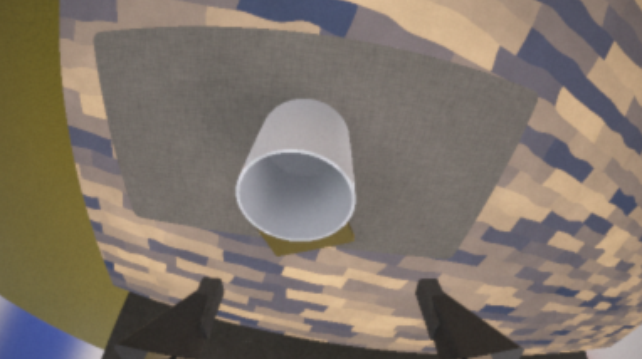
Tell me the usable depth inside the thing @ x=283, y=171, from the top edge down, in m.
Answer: 0.08
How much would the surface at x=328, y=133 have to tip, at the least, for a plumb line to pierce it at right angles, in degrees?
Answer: 89
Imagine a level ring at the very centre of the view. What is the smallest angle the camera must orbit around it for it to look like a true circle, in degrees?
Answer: 37
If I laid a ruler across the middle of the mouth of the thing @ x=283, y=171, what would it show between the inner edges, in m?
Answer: 0.07
